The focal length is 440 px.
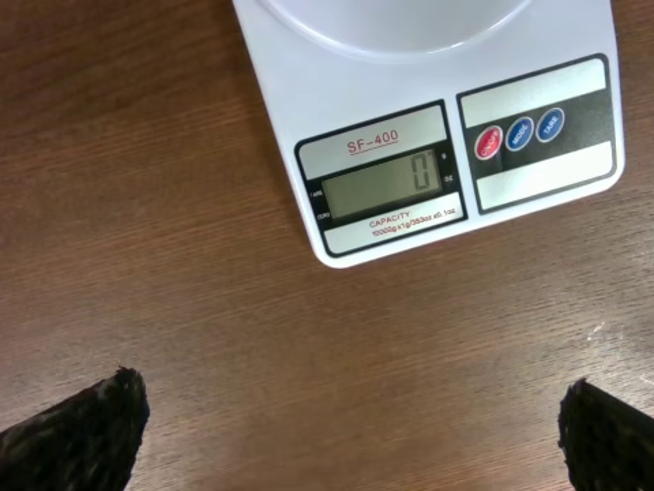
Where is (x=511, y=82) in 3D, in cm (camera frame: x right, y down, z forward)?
(8.0, -7.1, 18.5)

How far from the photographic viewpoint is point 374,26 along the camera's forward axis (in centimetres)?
16.9

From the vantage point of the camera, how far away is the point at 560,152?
0.637ft

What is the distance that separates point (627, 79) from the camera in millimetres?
203

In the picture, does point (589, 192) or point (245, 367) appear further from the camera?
point (245, 367)

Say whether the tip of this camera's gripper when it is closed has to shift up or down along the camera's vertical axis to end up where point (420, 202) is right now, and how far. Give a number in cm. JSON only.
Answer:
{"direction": "up", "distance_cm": 5.4}

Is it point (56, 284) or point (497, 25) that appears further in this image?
point (56, 284)

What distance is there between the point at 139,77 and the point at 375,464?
0.234 meters

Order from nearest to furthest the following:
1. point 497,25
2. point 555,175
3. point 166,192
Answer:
point 497,25 < point 555,175 < point 166,192

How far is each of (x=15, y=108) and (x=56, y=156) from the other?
0.088 feet

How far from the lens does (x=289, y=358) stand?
23.6 cm

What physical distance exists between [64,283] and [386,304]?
0.532 ft

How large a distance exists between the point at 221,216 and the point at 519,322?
6.47 inches

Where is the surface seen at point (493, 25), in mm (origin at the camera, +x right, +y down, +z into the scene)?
(68, -89, 174)

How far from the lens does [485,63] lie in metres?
0.183

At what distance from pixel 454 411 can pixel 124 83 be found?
23.5cm

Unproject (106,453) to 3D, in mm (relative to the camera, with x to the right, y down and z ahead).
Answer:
(-41, 39, 85)

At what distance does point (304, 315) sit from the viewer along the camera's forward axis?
0.758 feet

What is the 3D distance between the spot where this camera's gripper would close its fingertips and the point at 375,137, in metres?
0.127

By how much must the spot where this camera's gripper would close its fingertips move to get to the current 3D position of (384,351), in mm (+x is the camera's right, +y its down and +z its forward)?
(24, 22, 139)

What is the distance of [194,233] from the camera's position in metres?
0.224

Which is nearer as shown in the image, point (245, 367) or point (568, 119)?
point (568, 119)

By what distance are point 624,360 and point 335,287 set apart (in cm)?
16.6

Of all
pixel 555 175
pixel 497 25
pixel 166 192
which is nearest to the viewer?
pixel 497 25

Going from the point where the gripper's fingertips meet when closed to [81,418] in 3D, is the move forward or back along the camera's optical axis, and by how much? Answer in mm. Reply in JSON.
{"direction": "back", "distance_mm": 18}

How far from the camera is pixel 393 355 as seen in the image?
234 mm

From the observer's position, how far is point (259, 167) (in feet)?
0.711
